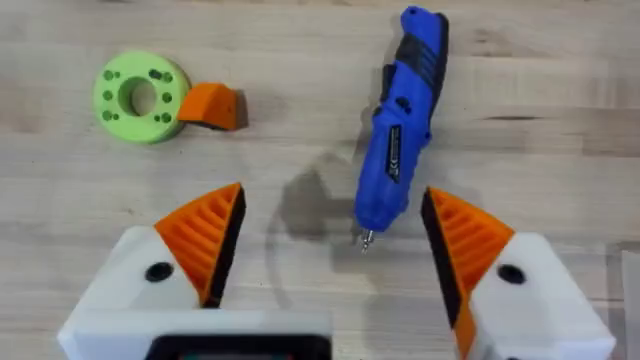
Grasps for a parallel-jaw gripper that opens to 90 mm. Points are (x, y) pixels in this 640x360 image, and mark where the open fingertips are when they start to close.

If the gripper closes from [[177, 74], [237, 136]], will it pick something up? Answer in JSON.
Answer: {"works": true}

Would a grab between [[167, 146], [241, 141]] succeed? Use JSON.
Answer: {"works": false, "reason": "slips"}

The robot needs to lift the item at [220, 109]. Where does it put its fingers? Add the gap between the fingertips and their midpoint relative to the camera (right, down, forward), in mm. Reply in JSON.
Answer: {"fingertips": [[202, 145], [206, 67]], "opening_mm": 65, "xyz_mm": [-101, -57, 306]}

